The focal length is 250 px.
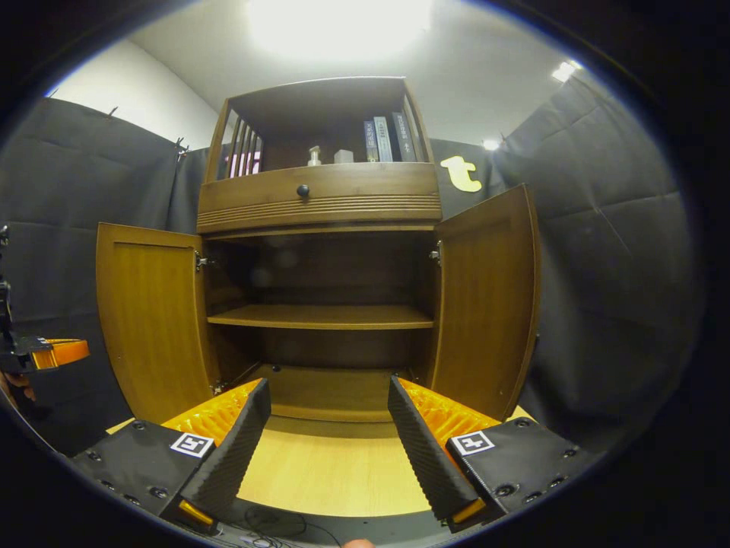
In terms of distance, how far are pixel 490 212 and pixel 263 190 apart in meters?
0.460

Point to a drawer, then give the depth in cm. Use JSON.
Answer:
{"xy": [319, 196], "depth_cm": 49.0}

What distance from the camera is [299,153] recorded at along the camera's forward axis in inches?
33.77

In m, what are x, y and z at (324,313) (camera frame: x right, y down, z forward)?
(-0.105, 0.119, 0.624)

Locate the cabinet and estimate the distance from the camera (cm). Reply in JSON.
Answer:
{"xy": [319, 251], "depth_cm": 89.5}

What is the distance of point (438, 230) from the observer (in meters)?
0.481

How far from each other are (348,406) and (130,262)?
26.03 inches

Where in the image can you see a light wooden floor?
[327,472]

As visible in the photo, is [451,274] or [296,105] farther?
[296,105]

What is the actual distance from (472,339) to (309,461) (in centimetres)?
49.4

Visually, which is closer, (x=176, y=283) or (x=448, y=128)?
(x=176, y=283)

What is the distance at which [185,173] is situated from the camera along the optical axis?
3.341 ft

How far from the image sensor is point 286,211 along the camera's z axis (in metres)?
0.487

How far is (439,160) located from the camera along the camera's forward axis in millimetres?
1242

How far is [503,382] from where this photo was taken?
234mm

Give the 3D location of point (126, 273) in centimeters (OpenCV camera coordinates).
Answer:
(-41.1, -0.5, 27.4)

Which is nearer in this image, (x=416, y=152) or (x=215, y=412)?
(x=215, y=412)

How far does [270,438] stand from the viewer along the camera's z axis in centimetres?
48.8

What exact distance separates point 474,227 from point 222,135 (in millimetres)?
729

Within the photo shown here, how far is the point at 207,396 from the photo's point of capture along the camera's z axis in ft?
1.541
